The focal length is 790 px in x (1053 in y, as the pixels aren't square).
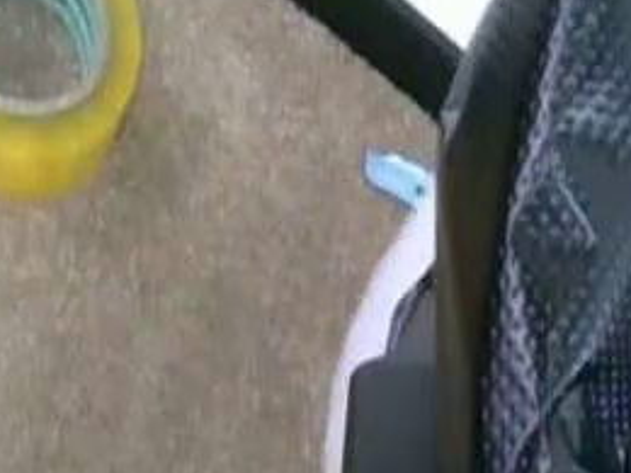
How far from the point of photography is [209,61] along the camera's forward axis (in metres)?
0.515

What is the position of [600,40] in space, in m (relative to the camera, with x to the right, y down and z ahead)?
(0.031, -0.016, 0.083)

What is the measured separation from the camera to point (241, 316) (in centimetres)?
47.3

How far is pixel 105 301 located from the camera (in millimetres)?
442

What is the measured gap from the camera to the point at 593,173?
0.082 m

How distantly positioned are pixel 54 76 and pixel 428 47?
23.7 cm

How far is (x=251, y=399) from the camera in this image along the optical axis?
458mm

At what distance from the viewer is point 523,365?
83mm

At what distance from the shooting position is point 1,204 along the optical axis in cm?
43.4

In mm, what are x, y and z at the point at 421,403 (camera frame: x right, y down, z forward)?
(16, 19, 113)

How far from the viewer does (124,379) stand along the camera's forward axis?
43.2 centimetres

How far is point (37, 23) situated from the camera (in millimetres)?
470

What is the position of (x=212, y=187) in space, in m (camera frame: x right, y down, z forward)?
(-0.060, -0.021, 0.491)

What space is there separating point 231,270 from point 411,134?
0.161 metres
